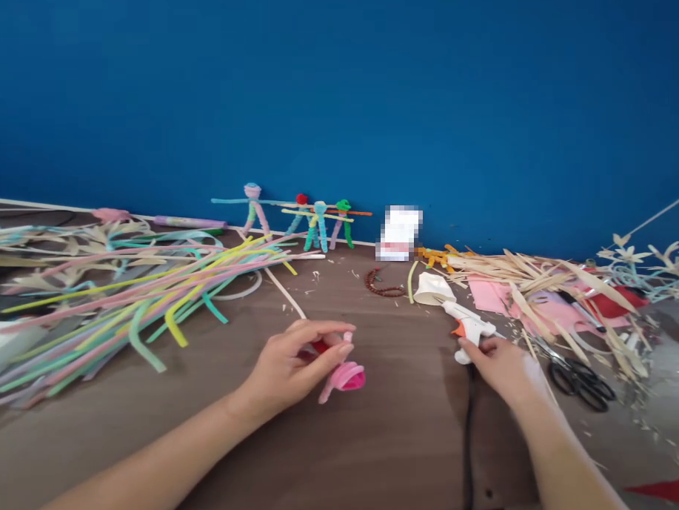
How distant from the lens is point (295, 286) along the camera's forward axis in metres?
0.440

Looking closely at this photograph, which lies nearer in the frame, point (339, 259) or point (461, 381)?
point (461, 381)

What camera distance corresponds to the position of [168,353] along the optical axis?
348mm

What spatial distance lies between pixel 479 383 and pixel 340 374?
0.222 metres

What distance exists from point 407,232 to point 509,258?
278 millimetres

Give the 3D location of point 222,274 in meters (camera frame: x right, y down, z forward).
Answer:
(-0.165, 0.038, 0.409)

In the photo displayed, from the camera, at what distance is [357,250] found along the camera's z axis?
0.538 metres

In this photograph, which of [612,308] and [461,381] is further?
[612,308]

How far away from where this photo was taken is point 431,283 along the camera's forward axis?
1.403ft

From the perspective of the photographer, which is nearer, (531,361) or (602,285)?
(531,361)

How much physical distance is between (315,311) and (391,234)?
0.253 metres

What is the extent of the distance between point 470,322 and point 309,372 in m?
0.280

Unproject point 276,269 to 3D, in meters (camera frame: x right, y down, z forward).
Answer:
(-0.107, 0.034, 0.472)

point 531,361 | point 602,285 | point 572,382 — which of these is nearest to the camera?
point 531,361

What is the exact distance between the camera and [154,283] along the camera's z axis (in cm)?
39.5

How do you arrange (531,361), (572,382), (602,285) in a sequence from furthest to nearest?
(602,285)
(572,382)
(531,361)

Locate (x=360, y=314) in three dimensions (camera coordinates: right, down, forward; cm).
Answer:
(3.6, 12.9, 39.7)

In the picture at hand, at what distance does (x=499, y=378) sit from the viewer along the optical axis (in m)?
0.267

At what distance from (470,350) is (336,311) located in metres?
0.215

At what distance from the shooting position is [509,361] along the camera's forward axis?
0.901 ft

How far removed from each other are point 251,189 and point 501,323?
549mm

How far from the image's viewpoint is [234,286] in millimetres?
431

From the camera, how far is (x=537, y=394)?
9.50 inches
